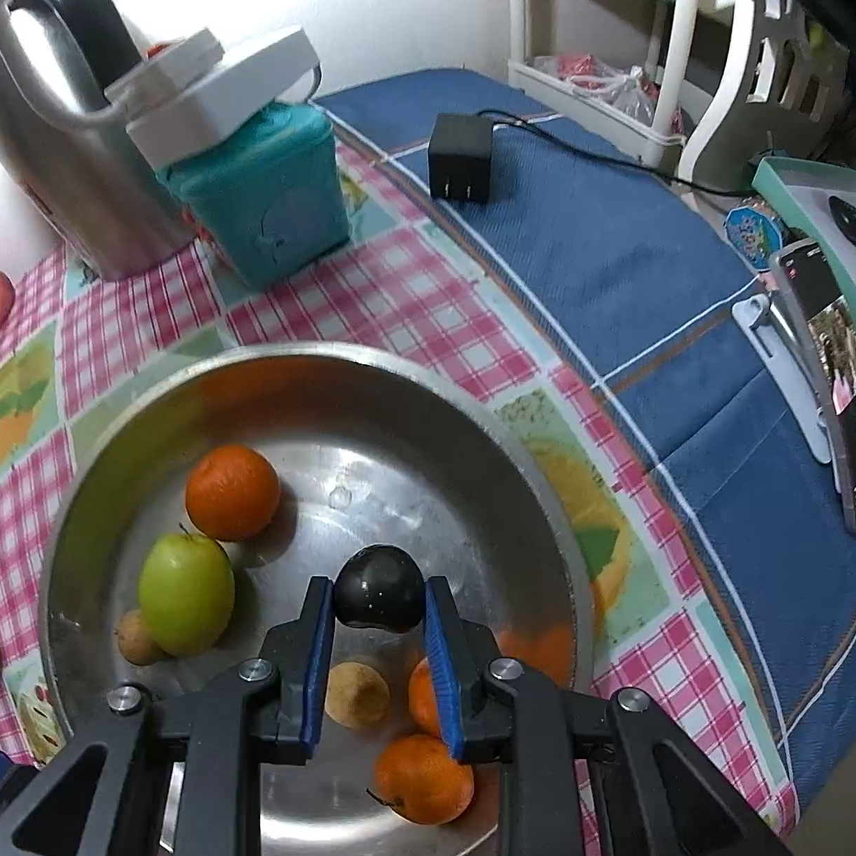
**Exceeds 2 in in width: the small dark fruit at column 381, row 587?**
no

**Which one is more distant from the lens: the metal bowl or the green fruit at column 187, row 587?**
the metal bowl

